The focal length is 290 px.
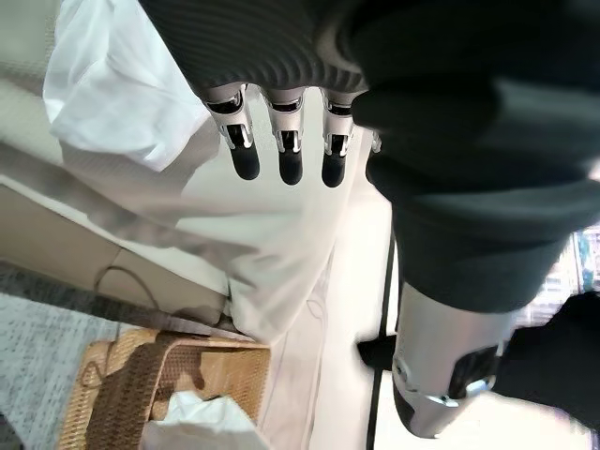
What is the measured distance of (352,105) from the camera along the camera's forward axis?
69 millimetres

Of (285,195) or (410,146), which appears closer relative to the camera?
(410,146)

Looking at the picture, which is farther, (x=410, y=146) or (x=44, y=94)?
(x=44, y=94)

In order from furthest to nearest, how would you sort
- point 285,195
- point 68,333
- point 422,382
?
point 68,333
point 285,195
point 422,382

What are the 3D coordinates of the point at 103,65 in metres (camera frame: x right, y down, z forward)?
(-0.141, -0.123, 0.203)

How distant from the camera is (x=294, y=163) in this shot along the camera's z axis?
0.580ft

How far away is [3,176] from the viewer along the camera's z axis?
0.277 m

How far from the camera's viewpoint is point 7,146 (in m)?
0.262

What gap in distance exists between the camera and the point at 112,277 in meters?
0.372

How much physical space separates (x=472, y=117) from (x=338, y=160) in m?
0.124

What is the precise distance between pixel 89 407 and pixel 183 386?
6.24 inches

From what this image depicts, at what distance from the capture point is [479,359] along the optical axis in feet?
0.241

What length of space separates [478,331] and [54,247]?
1.295ft

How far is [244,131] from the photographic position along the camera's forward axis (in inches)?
5.44

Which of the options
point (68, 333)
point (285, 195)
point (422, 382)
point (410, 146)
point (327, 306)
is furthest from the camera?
point (327, 306)

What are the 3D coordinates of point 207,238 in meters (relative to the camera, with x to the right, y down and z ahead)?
(-0.136, -0.005, 0.402)

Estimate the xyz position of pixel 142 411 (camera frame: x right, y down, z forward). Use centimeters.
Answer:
(-22.7, 23.4, 40.7)

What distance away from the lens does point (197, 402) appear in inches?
23.13

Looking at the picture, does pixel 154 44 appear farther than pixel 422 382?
Yes

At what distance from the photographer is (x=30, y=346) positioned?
47.5cm

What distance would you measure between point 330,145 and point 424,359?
0.119 metres

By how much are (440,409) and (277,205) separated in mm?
327

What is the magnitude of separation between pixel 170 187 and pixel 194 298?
0.772ft
